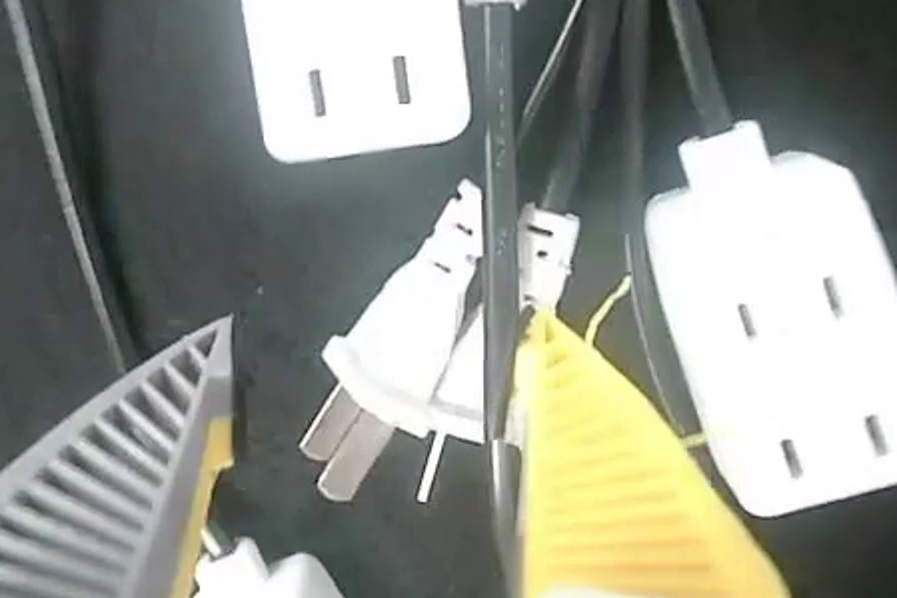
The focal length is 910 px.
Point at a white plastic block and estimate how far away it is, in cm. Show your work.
Pixel: (780, 291)
Edge pixels: (726, 132), (847, 496)
Size in the image = √((847 - 726)² + (496 - 132)²) = 384 px
Real size ≈ 5.6 cm
Depth = focal length × real size / size in the image = 910 × 5.6 / 384 = 13.3 cm
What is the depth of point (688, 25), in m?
0.133
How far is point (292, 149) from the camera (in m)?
0.136
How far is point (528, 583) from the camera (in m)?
0.083
